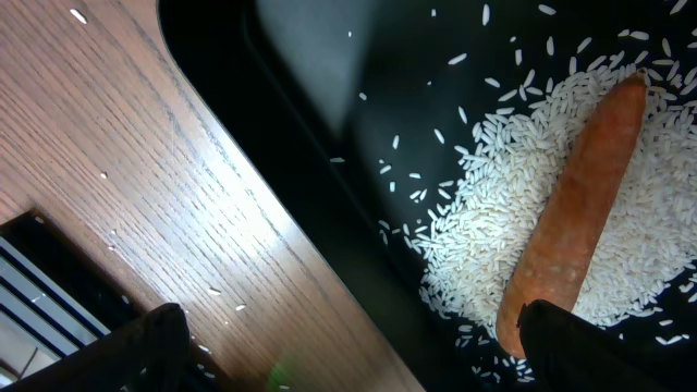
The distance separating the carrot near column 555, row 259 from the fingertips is 97 millimetres.
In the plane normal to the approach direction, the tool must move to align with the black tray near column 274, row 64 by 31 millimetres left and 57 millimetres up.
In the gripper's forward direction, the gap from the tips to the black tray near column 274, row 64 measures 83 millimetres.
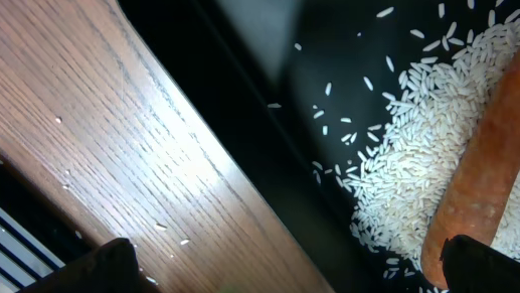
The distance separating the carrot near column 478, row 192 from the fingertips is 100 millimetres.
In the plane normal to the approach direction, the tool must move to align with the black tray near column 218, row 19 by 30 millimetres left and 56 millimetres up.
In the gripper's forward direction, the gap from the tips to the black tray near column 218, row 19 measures 85 millimetres.
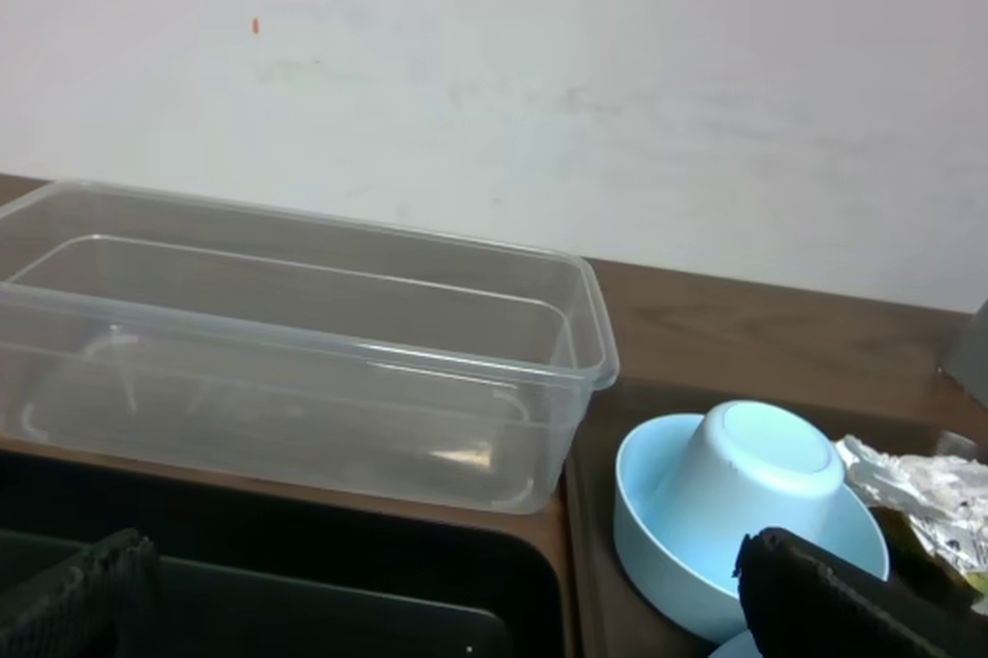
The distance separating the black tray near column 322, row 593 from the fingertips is 198 millimetres.
